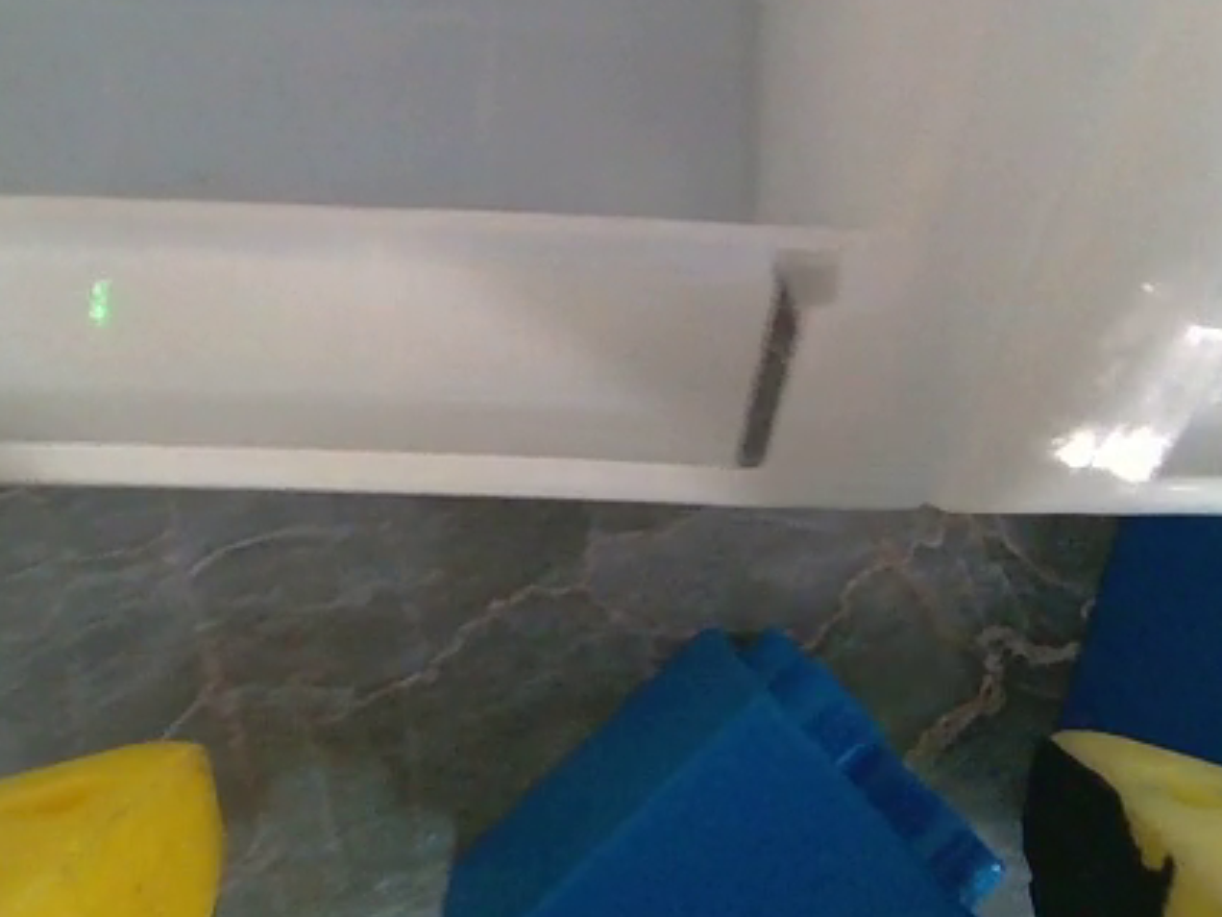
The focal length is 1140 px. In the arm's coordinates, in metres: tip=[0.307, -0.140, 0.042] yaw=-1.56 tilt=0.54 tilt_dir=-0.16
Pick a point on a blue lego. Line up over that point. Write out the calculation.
Blue lego: at (733, 886)
Going straight down, the gripper lands at: (608, 797)
Offset right in the picture ≈ 0.010 m
Offset up in the picture ≈ -0.006 m
Picture right, in the arm's axes = (cos(yaw), sin(yaw)) = (cos(-1.56), sin(-1.56)) = (0.011, -1.000)
Picture up, in the arm's axes = (-sin(yaw), cos(yaw)) = (1.000, 0.011)
Move = offset right × picture right + offset up × picture up = 0.010 × (0.011, -1.000) + (-0.006) × (1.000, 0.011) = (-0.006, -0.010) m
Target = tip + move = (0.307, -0.140) + (-0.006, -0.010) = (0.301, -0.150) m
Distance to move = √((-0.006)² + (-0.010)²) = 0.012 m
Already lined up (within 0.02 m)? 0.012 < 0.02, so yes
